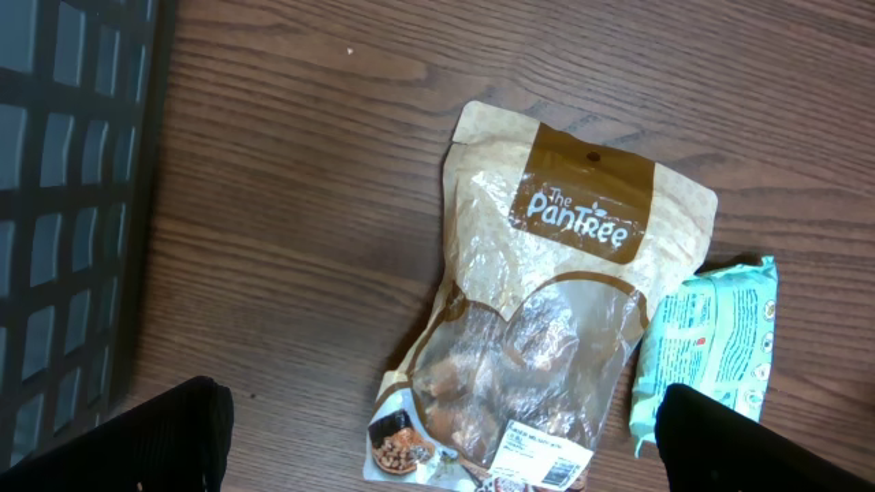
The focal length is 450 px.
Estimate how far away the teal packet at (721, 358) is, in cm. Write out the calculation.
Actual size ≈ 7.6 cm
Opposite edges: (642, 350), (770, 363)
Size in the image = √((770 - 642)² + (363 - 350)²) = 129 px
Depth = focal length × actual size / size in the image = 450 × 7.6 / 129 = 26.5 cm
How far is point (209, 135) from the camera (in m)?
0.249
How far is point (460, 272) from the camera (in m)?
0.237
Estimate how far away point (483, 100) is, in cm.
25.4
